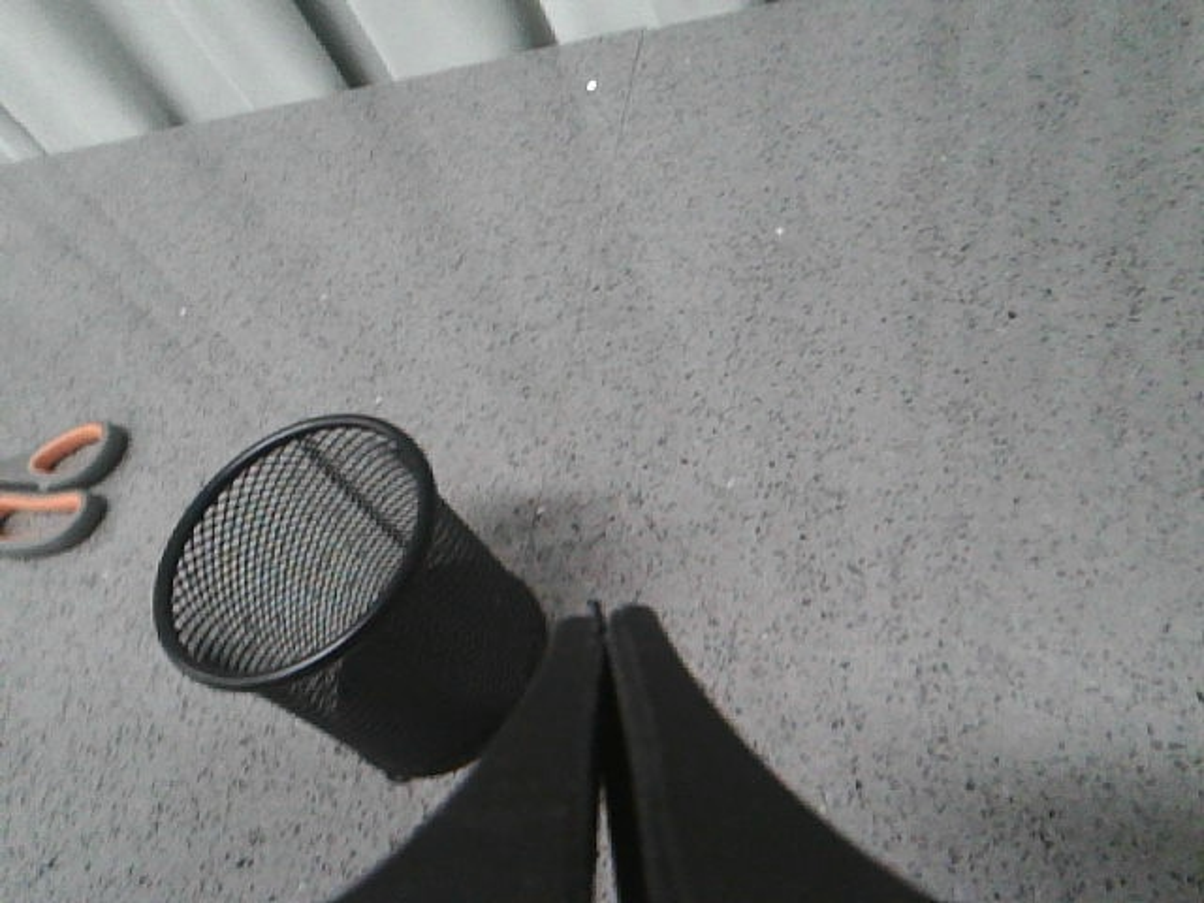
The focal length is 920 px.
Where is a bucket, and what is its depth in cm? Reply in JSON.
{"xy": [330, 586], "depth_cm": 33.5}
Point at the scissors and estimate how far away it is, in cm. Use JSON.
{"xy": [57, 490], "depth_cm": 46.1}
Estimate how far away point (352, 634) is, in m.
0.235
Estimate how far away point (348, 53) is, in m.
0.614
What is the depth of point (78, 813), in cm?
34.9
